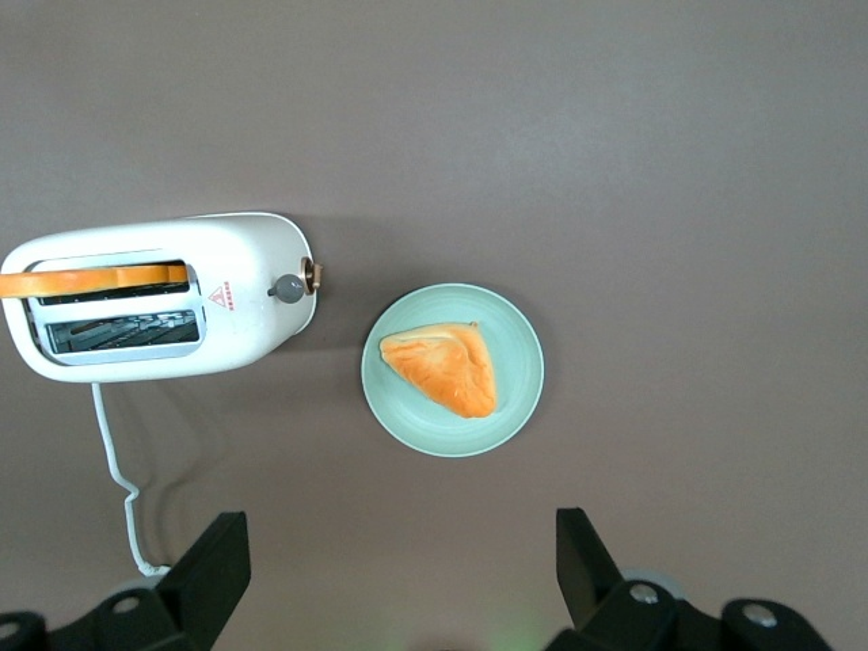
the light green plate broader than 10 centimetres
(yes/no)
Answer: yes
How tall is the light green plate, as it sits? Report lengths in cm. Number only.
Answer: 1.7
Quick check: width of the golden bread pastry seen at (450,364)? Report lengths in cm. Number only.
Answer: 10.7
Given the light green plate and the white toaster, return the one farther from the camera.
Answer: light green plate
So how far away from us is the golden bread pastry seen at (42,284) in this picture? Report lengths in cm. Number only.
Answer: 34.9
